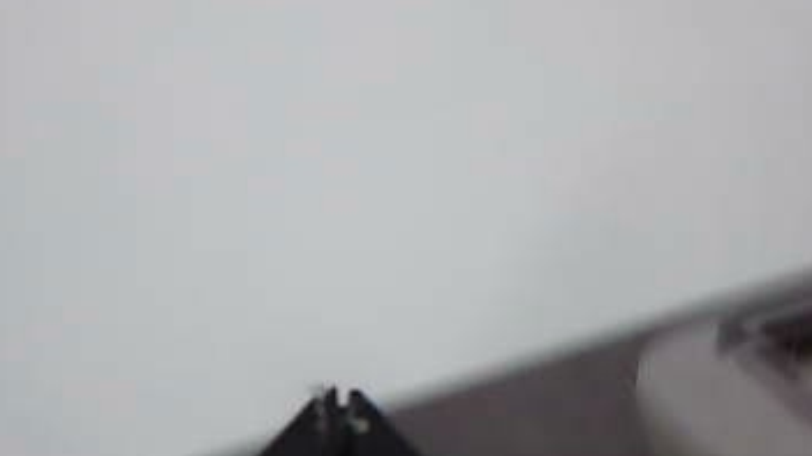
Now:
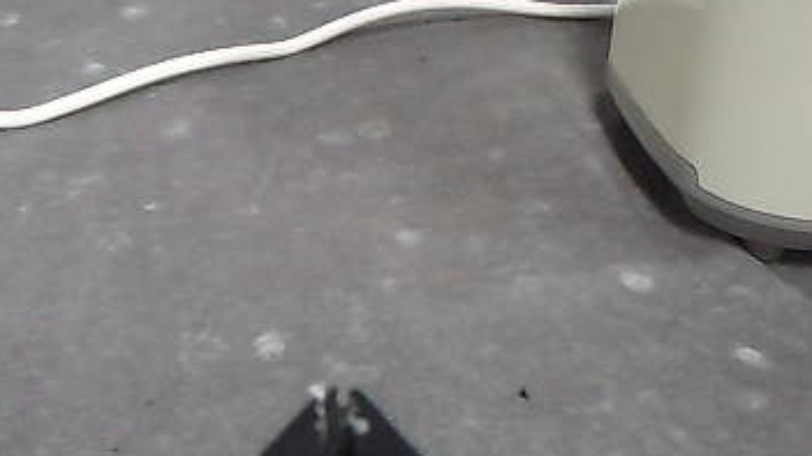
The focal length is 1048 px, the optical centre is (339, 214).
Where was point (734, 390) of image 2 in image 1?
out of view
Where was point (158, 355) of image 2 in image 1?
out of view
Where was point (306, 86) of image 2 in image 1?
out of view
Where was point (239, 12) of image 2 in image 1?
out of view
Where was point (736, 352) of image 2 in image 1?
out of view
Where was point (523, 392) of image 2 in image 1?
out of view
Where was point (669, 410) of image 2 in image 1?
out of view
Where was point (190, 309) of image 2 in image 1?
out of view
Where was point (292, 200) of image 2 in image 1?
out of view
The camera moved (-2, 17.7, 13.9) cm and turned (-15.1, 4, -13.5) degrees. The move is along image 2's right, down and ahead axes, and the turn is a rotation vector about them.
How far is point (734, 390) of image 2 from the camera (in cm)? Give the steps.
Same point in image 1: out of view, so can't triangulate
Depth ≈ 30.4 cm
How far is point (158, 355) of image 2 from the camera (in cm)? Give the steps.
Same point in image 1: out of view, so can't triangulate
Depth ≈ 32.3 cm
